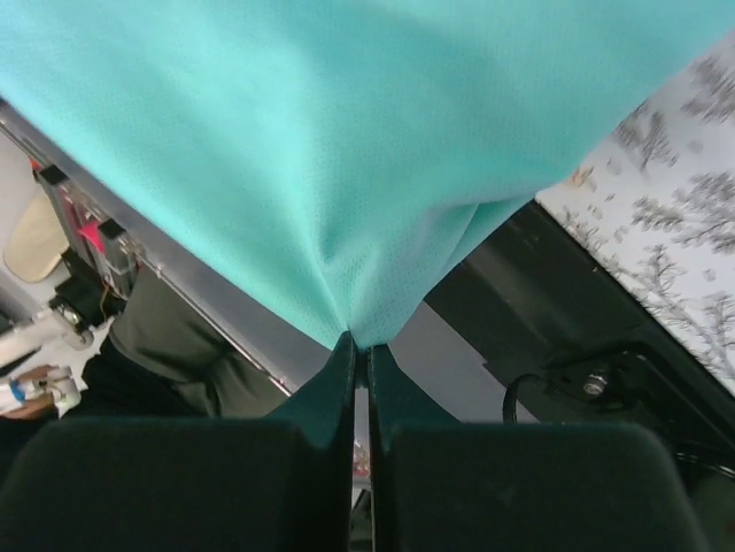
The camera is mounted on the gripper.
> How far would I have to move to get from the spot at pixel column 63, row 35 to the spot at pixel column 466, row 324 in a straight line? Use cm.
The 3D distance between the spot at pixel column 63, row 35 and the spot at pixel column 466, row 324 comes to 25.3 centimeters.
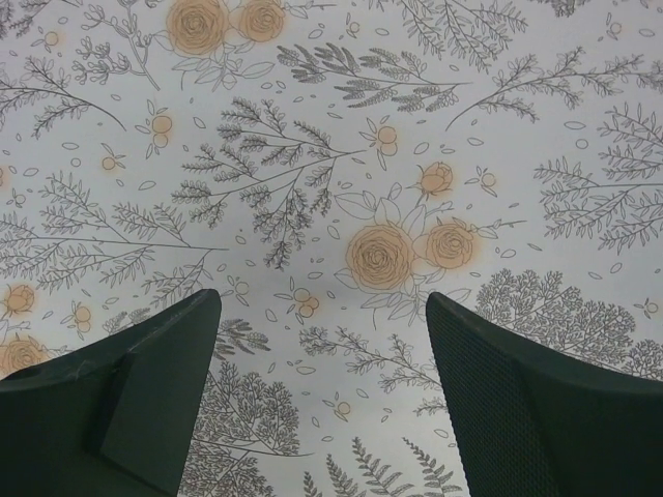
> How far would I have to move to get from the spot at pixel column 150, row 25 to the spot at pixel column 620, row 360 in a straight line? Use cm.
The 3D distance between the spot at pixel column 150, row 25 and the spot at pixel column 620, row 360 comes to 34.2 centimeters.
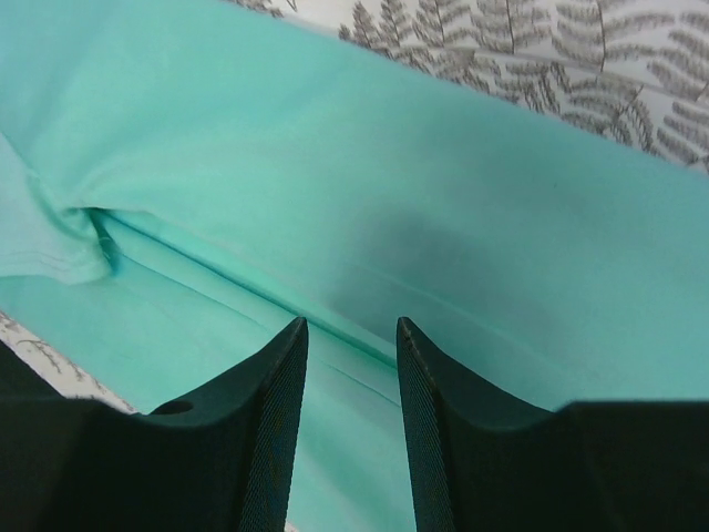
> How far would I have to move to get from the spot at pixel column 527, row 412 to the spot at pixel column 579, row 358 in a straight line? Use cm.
The 3D distance between the spot at pixel column 527, row 412 and the spot at pixel column 579, row 358 comes to 8.3 centimeters.
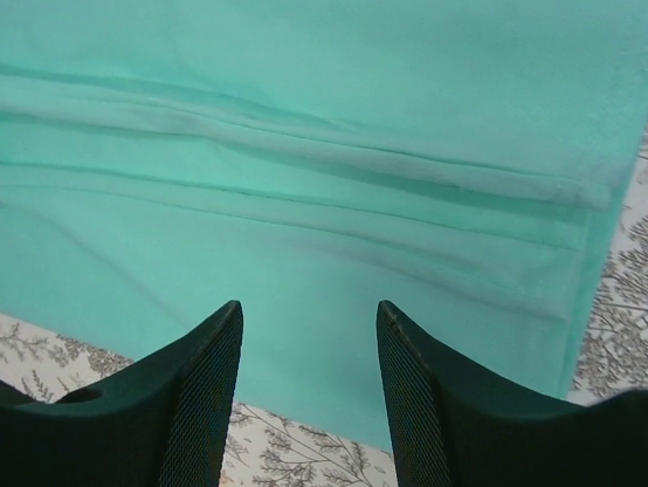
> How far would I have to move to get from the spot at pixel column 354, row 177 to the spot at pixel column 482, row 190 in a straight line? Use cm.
The 3D distance between the spot at pixel column 354, row 177 and the spot at pixel column 482, row 190 comes to 5.7 centimeters.
